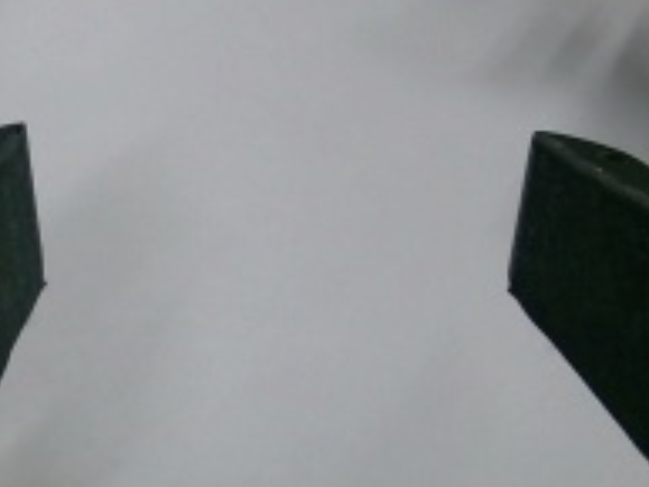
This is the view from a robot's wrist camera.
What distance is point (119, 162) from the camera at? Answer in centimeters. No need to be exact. That's 20 cm.
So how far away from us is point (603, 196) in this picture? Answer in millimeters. The depth is 94 mm.
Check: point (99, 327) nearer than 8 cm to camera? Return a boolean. false
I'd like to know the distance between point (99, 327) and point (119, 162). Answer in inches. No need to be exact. 2 in or so.
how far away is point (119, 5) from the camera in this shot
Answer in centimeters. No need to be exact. Somewhere near 23 cm.
